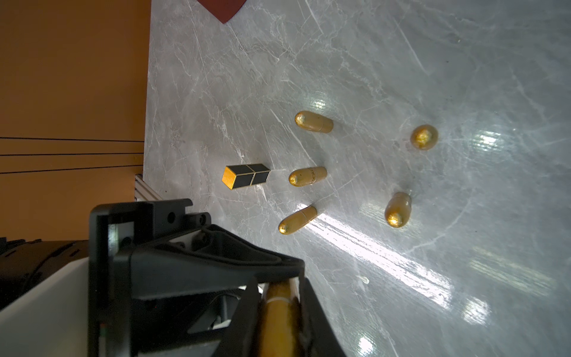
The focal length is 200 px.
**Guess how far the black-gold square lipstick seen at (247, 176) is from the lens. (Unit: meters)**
0.278 m

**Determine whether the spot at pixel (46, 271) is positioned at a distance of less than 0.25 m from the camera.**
yes

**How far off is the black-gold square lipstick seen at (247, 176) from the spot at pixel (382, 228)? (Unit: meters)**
0.179 m

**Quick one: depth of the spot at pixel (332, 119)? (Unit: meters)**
0.255 m

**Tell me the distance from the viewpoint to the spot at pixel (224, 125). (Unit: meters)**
0.374 m

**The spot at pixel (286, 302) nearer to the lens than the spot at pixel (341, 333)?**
yes

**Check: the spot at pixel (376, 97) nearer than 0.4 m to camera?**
yes

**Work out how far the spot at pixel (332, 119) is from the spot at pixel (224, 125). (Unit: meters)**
0.209 m

